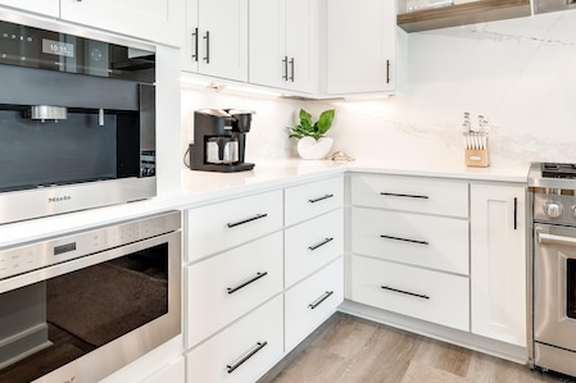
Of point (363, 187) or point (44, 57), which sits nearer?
point (44, 57)

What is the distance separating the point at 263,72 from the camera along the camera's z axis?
222cm

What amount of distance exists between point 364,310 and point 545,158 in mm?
1378

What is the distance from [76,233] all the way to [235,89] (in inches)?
62.0

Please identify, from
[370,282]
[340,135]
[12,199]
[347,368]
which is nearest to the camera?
[12,199]

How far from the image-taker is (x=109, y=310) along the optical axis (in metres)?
1.15

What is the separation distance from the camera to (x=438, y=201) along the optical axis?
2286 mm

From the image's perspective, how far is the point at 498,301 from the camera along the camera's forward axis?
2.21 metres

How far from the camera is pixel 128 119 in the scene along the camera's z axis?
4.09 feet

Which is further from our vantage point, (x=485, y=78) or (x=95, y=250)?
(x=485, y=78)

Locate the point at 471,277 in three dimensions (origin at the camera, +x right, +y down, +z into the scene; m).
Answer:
(0.92, 0.43, 2.27)

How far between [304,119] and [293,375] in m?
1.65

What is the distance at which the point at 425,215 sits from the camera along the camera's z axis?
2.33 meters

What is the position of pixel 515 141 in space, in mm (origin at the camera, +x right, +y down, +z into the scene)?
(1343, -309, 2644)

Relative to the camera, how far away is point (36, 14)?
96 cm

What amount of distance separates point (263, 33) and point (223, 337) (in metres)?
1.54

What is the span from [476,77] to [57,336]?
8.69ft

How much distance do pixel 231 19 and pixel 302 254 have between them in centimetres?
120

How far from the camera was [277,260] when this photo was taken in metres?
1.89

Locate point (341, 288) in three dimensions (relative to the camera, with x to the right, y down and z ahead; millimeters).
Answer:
(308, 575, 2571)

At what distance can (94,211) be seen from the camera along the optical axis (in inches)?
43.3

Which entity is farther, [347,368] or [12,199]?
[347,368]

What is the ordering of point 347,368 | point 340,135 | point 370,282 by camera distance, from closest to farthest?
point 347,368 → point 370,282 → point 340,135
